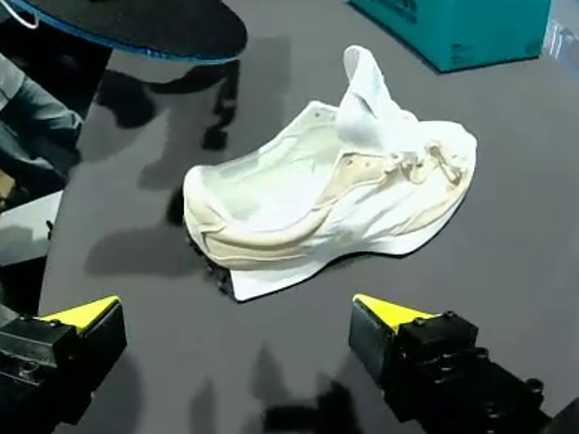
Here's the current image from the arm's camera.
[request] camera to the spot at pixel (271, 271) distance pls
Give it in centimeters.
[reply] 26.1 cm
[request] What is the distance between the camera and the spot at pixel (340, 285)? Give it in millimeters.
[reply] 275 mm
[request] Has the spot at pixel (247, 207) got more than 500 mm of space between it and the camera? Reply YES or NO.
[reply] NO
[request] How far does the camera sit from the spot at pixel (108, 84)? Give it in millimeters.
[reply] 558 mm
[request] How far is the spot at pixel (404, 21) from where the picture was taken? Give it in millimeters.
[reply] 460 mm
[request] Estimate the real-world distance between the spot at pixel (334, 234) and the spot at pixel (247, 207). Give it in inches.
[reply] 2.7 in
